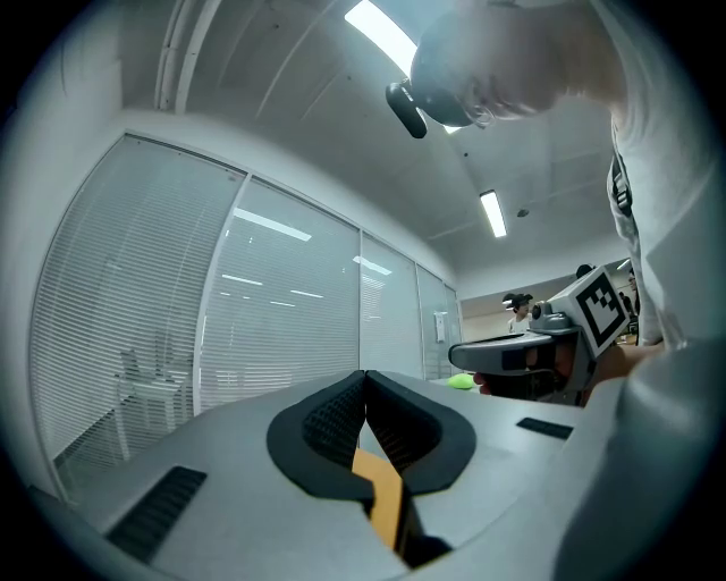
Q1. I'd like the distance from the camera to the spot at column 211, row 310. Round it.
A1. Looks like 77 cm.

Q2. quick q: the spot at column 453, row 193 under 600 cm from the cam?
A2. yes

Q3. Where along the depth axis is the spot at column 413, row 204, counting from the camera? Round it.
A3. The depth is 270 cm.

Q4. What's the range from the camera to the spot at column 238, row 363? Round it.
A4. Its depth is about 81 cm.

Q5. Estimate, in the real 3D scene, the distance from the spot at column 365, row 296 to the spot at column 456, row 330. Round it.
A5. Looks like 244 cm.

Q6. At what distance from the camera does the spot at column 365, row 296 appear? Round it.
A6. 159 cm from the camera.

